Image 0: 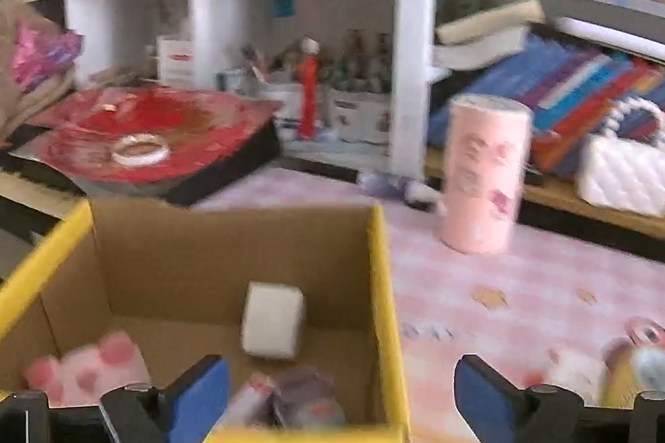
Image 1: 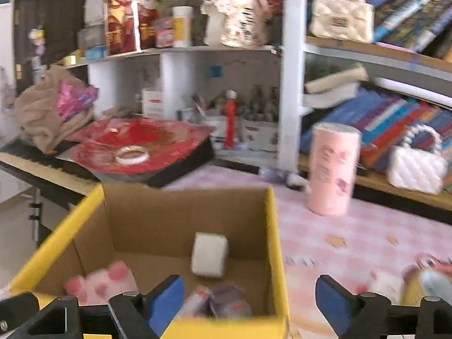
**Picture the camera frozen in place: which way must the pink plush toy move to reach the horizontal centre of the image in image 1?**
Right.

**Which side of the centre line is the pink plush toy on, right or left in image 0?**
Left.

